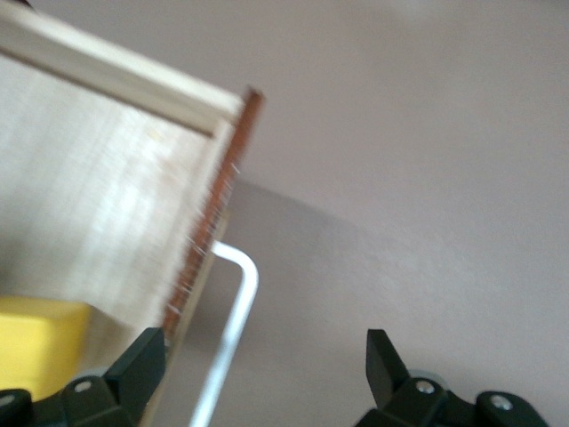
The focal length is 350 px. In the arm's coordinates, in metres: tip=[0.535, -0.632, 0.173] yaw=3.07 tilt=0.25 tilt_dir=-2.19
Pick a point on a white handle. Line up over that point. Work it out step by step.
White handle: pixel (224, 251)
Where the gripper would land: (253, 303)
Offset right in the picture ≈ -0.022 m
Offset up in the picture ≈ 0.048 m
Picture right, in the arm's axes = (cos(yaw), sin(yaw)) = (cos(3.07), sin(3.07)) = (-0.997, 0.072)
Picture up, in the arm's axes = (-sin(yaw), cos(yaw)) = (-0.072, -0.997)
Move = offset right × picture right + offset up × picture up = -0.022 × (-0.997, 0.072) + 0.048 × (-0.072, -0.997) = (0.018, -0.049) m
New position = tip + move = (0.535, -0.632) + (0.018, -0.049) = (0.553, -0.681) m
Distance to move = √(0.018² + (-0.049)²) = 0.052 m
Lined up before the move (within 0.02 m)? 0.052 ≥ 0.02, so no
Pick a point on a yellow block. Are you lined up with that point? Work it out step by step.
Yellow block: pixel (42, 331)
Where the gripper would land: (253, 303)
Offset right in the picture ≈ -0.111 m
Offset up in the picture ≈ 0.008 m (as if seen from straight overhead; perspective puts the point's pixel below the landing spot)
Picture right, in the arm's axes = (cos(yaw), sin(yaw)) = (cos(3.07), sin(3.07)) = (-0.997, 0.072)
Picture up, in the arm's axes = (-sin(yaw), cos(yaw)) = (-0.072, -0.997)
Move = offset right × picture right + offset up × picture up = -0.111 × (-0.997, 0.072) + 0.008 × (-0.072, -0.997) = (0.110, -0.016) m
New position = tip + move = (0.535, -0.632) + (0.110, -0.016) = (0.645, -0.648) m
Distance to move = √(0.110² + (-0.016)²) = 0.111 m
Lined up (within 0.02 m)? 0.111 ≥ 0.02, so no
